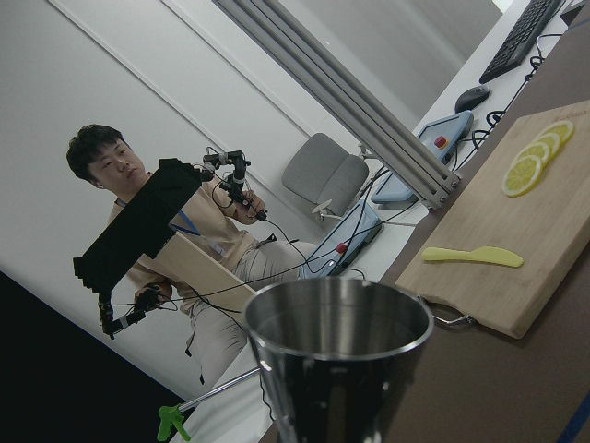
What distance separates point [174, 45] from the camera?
2.46 m

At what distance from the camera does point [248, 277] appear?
1.62 m

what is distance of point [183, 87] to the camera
2.47 m

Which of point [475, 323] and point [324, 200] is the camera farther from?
point [324, 200]

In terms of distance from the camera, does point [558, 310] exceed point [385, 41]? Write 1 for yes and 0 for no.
0

